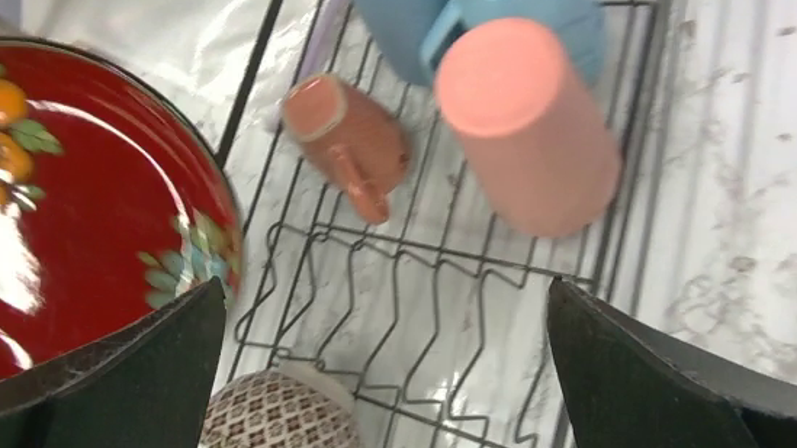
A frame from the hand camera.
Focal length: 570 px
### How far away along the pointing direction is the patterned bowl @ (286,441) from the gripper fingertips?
Looks like 2.0 centimetres.

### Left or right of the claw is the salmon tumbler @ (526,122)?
That's right.

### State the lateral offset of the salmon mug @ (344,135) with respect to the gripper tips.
Roughly 2.5 centimetres left for the salmon mug @ (344,135).

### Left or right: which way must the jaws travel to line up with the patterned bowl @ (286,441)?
Pretty sure it's left.

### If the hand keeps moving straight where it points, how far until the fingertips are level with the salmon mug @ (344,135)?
About 18.1 centimetres along the axis.

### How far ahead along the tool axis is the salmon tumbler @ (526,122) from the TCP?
The salmon tumbler @ (526,122): 10.8 centimetres.

